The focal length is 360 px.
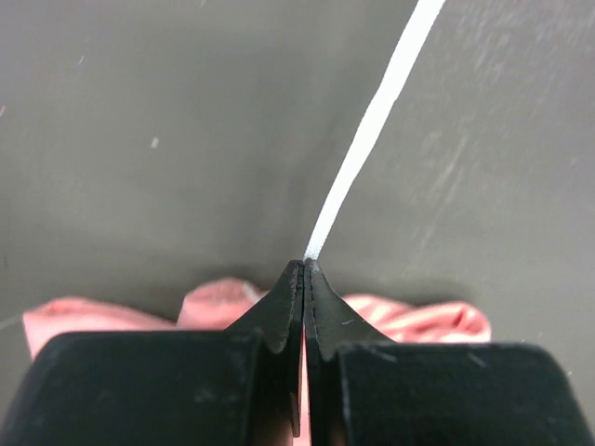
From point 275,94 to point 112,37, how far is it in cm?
8.2

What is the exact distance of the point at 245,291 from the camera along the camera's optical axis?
0.593 feet

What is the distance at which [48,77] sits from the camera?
0.585 ft

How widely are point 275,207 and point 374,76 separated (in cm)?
7.5

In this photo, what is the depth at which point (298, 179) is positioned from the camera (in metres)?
0.174

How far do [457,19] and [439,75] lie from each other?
0.075 feet

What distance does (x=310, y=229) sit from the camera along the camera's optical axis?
7.04 inches

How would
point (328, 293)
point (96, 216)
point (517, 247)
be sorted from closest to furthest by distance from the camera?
point (328, 293)
point (517, 247)
point (96, 216)

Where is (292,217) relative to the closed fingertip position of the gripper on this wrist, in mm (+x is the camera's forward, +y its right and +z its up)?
(30, -6, 22)

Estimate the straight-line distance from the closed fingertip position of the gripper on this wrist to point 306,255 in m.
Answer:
0.027

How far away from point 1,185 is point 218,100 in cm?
13.3

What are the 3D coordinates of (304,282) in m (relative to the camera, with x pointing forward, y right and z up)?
(0.118, 0.001, -0.019)

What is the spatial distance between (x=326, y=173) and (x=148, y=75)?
0.097 metres

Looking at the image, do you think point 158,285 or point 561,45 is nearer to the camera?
point 561,45

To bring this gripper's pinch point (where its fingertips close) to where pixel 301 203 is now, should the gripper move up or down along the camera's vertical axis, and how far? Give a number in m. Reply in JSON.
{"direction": "up", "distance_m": 0.029}

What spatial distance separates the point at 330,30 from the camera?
15.7 cm

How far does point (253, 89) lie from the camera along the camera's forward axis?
0.547 ft

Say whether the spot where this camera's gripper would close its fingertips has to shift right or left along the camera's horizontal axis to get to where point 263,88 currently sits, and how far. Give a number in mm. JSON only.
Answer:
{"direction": "left", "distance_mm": 19}

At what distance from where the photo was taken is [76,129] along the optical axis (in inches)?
7.20

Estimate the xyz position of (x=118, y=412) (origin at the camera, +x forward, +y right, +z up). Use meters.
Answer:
(0.030, -0.015, -0.016)

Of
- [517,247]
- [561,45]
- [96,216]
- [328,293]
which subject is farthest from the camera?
[96,216]

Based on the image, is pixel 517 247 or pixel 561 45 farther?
pixel 517 247

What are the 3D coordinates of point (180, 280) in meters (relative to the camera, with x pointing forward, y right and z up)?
(0.195, -0.065, -0.030)

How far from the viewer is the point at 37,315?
196 millimetres

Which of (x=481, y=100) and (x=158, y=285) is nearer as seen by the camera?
(x=481, y=100)

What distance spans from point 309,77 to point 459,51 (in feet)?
0.213

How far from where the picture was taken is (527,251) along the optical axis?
0.550 feet
